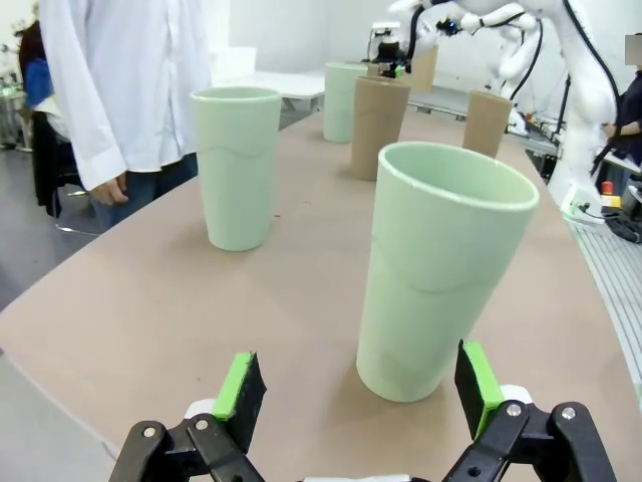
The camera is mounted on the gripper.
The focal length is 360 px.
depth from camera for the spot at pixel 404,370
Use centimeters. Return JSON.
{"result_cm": 21.7}
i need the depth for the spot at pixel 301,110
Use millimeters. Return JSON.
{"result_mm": 1355}
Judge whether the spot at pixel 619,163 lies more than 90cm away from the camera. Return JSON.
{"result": true}
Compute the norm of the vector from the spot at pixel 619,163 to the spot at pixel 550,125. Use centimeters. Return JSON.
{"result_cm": 79.5}
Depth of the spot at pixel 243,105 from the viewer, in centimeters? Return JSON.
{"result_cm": 28.7}
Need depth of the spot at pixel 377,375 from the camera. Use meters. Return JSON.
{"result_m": 0.232}
